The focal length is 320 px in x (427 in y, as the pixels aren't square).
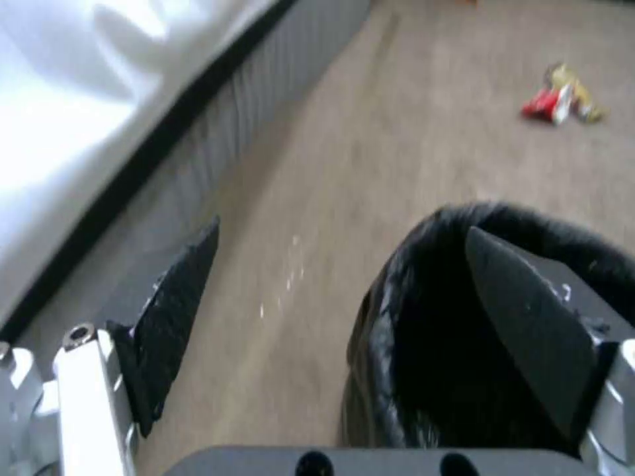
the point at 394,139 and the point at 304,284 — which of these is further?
the point at 394,139

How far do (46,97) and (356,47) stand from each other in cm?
101.7

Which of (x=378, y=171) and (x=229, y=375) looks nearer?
(x=229, y=375)

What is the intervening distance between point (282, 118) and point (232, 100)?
0.203 metres

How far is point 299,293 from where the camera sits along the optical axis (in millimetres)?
581

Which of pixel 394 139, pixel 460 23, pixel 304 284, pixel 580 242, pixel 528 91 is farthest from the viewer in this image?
pixel 460 23

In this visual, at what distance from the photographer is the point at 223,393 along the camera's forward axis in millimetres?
486

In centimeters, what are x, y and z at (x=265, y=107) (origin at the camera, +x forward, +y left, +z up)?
(79.1, 12.7, 24.1)

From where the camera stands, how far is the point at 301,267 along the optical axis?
23.97 inches

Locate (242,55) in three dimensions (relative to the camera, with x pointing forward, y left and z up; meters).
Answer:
(0.588, 0.137, 0.250)

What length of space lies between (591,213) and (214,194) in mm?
831

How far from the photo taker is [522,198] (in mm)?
736

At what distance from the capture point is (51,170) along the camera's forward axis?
0.207 metres

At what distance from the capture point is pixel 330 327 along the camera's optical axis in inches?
21.69

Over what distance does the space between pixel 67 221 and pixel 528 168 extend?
0.902m

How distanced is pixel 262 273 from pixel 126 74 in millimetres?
377

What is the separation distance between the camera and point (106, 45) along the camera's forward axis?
9.21 inches

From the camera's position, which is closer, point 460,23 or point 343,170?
point 343,170

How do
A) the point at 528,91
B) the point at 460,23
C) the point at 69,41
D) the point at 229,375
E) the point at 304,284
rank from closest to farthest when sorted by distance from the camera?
the point at 69,41 < the point at 229,375 < the point at 304,284 < the point at 528,91 < the point at 460,23

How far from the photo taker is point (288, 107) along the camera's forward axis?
87.0 cm

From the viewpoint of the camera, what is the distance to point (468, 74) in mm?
1029

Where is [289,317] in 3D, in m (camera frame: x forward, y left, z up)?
(0.557, 0.049, -0.099)

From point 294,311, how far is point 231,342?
0.111 meters
